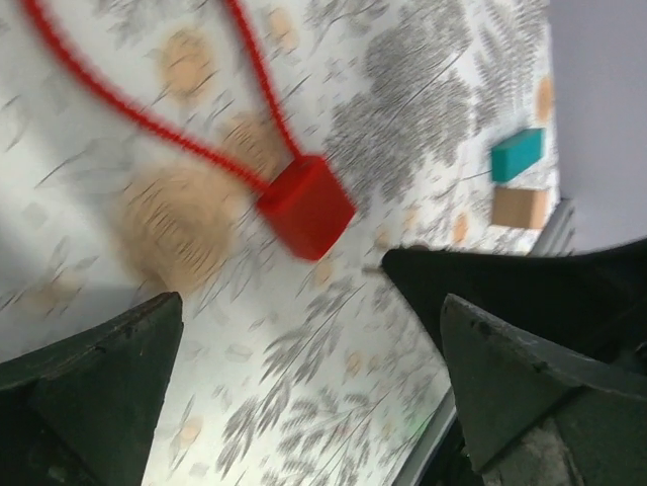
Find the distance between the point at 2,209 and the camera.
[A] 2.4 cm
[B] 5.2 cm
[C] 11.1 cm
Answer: C
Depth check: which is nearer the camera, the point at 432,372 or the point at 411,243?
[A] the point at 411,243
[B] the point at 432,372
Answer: A
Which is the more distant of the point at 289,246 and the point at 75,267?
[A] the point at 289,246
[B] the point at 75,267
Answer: A
